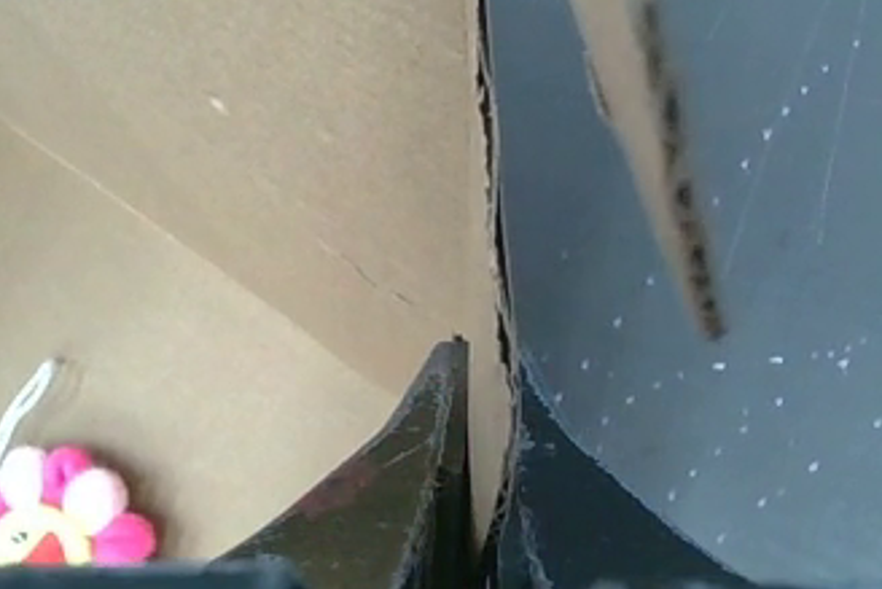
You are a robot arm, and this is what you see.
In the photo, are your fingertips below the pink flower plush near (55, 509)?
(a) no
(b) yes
(a)

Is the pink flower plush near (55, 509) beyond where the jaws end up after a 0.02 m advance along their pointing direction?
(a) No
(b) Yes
(b)

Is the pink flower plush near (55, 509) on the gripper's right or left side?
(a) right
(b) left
(b)

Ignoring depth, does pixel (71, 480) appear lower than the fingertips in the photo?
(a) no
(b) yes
(b)

